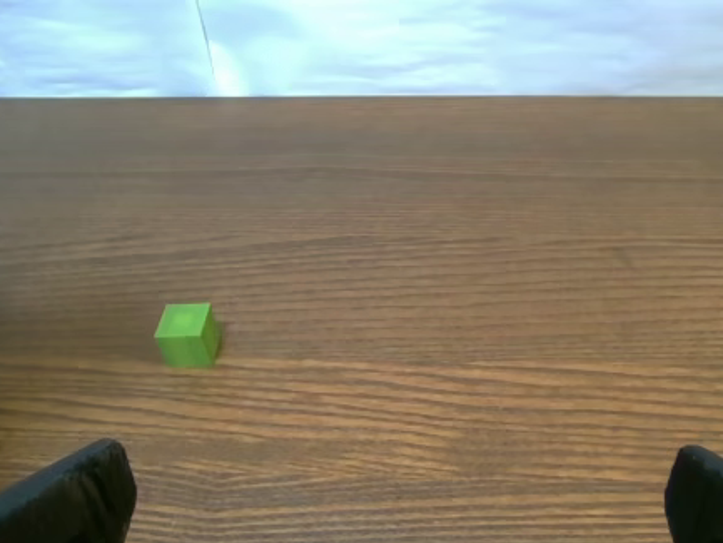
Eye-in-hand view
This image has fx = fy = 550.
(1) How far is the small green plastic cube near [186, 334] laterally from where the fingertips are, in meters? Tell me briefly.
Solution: Just about 0.122 m to the left.
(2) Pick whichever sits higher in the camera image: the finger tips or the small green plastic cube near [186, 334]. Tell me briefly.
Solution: In the camera image, the small green plastic cube near [186, 334] appears higher than the finger tips.
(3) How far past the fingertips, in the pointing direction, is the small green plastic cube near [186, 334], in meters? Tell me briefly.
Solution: Close to 0.188 m.
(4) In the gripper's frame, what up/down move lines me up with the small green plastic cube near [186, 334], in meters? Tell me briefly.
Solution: The gripper should go 0.086 m down.
